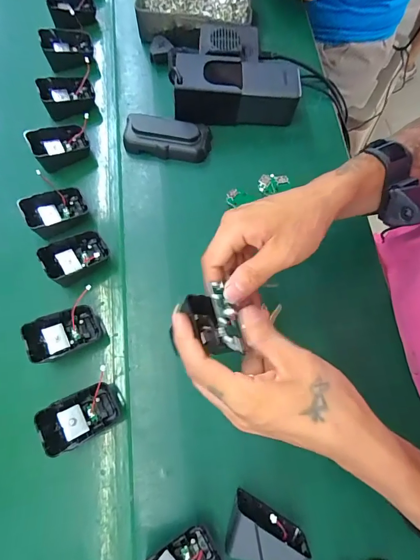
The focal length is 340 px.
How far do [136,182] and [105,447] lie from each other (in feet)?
0.987

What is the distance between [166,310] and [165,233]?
0.098 metres

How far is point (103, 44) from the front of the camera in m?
0.525

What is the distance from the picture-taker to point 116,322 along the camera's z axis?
1.247ft

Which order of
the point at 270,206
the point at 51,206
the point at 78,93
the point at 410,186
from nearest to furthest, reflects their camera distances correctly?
the point at 270,206, the point at 410,186, the point at 51,206, the point at 78,93

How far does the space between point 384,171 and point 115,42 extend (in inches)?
17.56

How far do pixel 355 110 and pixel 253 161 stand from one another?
47.6 centimetres

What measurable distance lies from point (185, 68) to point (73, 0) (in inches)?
10.66

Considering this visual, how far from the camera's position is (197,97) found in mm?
419

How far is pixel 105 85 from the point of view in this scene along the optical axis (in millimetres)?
500

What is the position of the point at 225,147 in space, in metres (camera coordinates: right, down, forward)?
(0.020, -0.174, 0.451)

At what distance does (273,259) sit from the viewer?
0.272 m

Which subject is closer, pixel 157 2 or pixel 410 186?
pixel 410 186

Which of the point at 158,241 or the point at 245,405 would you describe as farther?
the point at 158,241

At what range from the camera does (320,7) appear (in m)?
0.565

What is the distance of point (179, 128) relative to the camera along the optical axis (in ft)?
1.395

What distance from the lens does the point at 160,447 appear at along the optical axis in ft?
1.090

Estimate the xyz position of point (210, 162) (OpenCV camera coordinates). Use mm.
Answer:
(0, -151, 444)

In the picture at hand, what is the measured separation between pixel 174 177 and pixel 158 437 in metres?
0.301

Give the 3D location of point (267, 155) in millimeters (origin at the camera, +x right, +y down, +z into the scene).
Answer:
(76, -164, 454)

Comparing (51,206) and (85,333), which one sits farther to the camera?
(51,206)

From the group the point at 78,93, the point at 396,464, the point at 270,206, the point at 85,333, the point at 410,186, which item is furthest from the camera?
the point at 78,93

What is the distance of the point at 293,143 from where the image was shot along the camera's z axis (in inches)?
18.15
